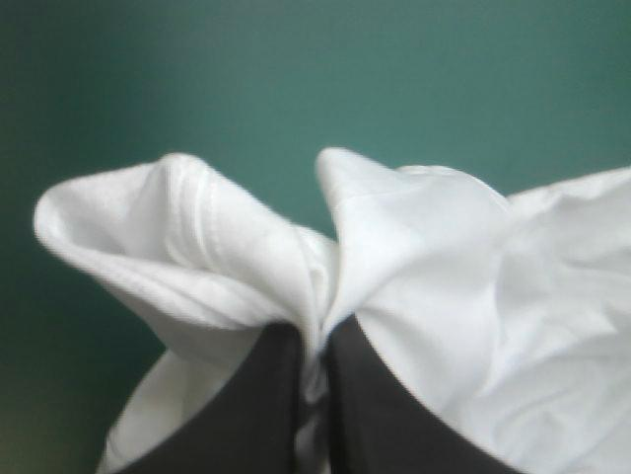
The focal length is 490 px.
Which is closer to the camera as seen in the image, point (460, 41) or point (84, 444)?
point (84, 444)

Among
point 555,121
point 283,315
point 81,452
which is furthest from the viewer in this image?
point 555,121

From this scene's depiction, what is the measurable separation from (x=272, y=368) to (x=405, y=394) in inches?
0.91

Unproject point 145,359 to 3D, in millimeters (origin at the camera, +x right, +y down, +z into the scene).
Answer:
(-106, 94, 314)

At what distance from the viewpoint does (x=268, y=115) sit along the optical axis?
373 millimetres

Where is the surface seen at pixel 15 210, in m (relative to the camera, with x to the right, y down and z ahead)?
(-0.196, -0.001, 0.327)

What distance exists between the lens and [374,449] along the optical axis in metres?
0.063

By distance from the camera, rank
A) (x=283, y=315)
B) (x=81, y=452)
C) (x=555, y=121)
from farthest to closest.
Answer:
(x=555, y=121), (x=81, y=452), (x=283, y=315)

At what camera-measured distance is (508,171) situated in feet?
1.296

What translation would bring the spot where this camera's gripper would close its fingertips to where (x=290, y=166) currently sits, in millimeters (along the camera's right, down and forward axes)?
(-18, -66, 246)

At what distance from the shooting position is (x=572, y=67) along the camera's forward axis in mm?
429

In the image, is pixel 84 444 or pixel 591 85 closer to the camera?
pixel 84 444

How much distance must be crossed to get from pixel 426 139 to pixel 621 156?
0.564 ft

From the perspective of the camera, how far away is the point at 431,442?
65mm

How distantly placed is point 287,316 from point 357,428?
39mm

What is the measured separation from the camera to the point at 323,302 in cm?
10.8

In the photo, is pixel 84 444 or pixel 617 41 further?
pixel 617 41

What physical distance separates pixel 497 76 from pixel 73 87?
335 mm

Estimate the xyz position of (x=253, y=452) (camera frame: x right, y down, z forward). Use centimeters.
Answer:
(-0.7, 3.0, 6.2)

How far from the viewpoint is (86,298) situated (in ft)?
1.050

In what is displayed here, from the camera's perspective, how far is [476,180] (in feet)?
1.238

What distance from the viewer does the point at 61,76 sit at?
1.158 feet

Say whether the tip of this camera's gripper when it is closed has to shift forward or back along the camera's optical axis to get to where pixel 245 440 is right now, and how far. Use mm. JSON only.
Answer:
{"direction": "back", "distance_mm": 55}

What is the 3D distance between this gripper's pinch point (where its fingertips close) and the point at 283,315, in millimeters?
18

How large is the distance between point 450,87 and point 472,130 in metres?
0.041

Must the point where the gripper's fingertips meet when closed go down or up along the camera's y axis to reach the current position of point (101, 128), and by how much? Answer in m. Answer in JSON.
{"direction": "up", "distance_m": 0.091}

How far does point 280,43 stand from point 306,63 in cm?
2.5
